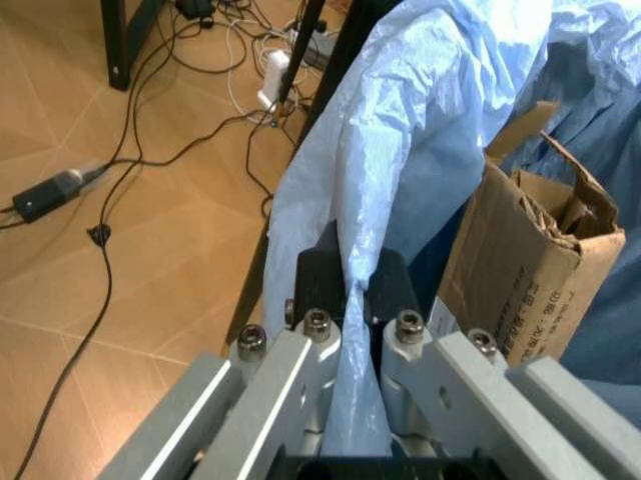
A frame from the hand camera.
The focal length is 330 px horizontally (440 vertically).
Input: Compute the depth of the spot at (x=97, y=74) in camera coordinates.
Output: The camera's distance to the spot at (x=97, y=74) comes out to 107.8 cm.
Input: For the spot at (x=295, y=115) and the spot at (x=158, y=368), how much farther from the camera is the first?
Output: From the camera, the spot at (x=295, y=115) is more distant than the spot at (x=158, y=368) by 60.4 cm.
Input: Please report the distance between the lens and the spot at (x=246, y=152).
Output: The range from the camera to the spot at (x=246, y=152) is 115.9 cm.
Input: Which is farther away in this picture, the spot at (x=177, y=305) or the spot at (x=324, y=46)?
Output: Seen from the camera, of the spot at (x=177, y=305) and the spot at (x=324, y=46) the further one is the spot at (x=324, y=46).
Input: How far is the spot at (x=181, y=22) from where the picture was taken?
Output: Measured from the camera, the spot at (x=181, y=22) is 136.1 cm away.
